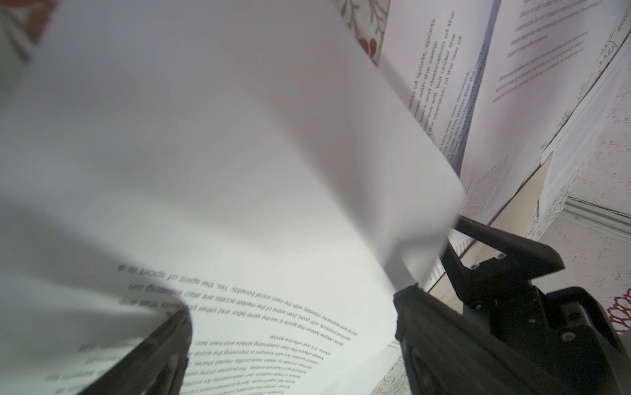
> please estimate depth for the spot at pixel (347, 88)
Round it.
roughly 9 cm
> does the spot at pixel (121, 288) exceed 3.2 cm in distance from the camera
yes
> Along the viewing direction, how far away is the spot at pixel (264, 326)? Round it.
roughly 12 cm
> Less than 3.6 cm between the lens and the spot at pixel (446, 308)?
no
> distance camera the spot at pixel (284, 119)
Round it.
roughly 8 cm
